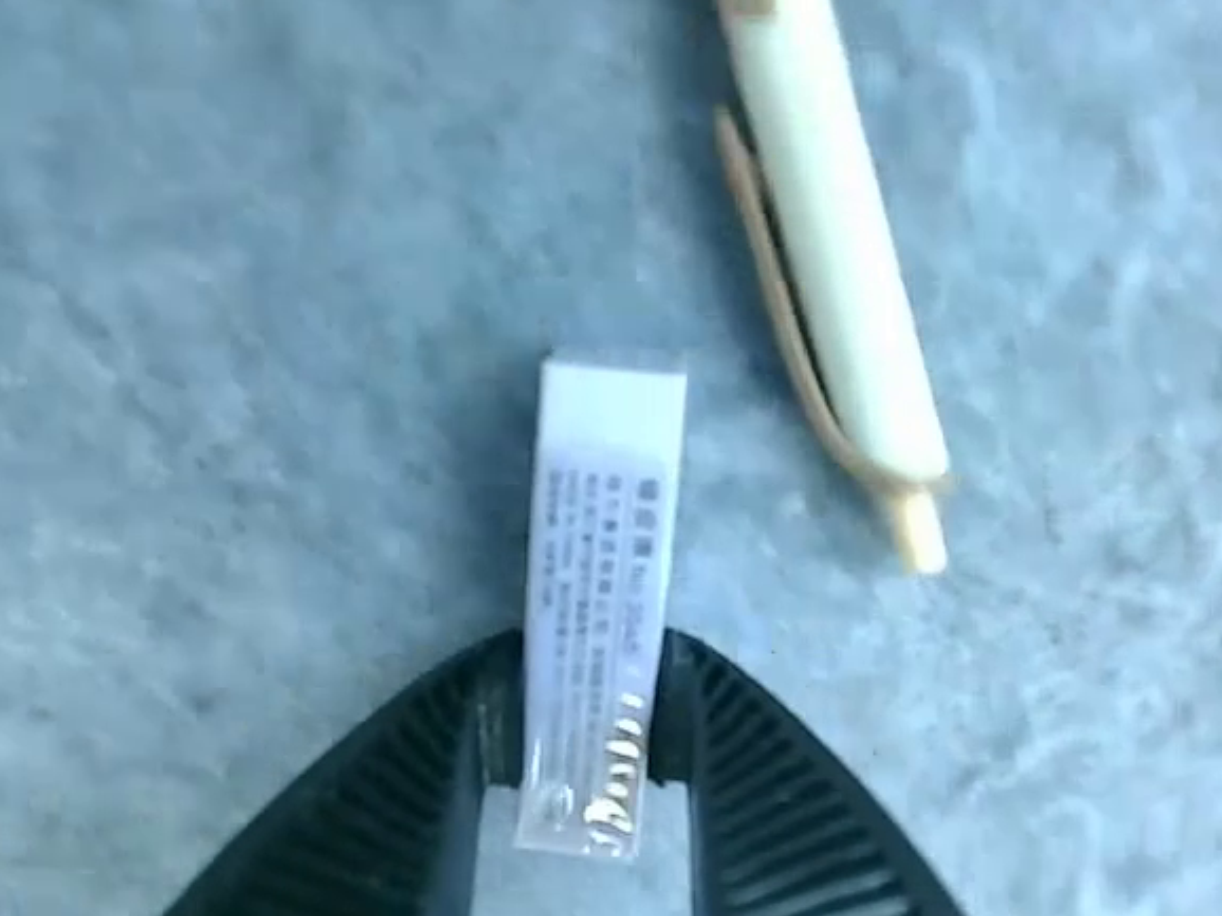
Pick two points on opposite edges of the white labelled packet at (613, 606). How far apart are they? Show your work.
Actual size: about 1.6 cm
Edge pixels: (524, 599), (663, 610)
Size in the image = sqrt((663 - 524)^2 + (610 - 599)^2) = 139 px
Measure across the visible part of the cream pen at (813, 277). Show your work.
Actual size: about 1.4 cm
Edge pixels: (761, 291), (894, 257)
Size in the image = sqrt((894 - 761)^2 + (291 - 257)^2) = 137 px
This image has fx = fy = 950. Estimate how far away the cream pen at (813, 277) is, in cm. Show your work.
Depth = focal length * actual size / size in the image = 950 * 1.4 / 137 = 9.7 cm
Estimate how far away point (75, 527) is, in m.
0.117
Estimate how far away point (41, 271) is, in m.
0.107
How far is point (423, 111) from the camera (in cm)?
10.3
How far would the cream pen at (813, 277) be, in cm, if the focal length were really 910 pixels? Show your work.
Depth = focal length * actual size / size in the image = 910 * 1.4 / 137 = 9.3 cm
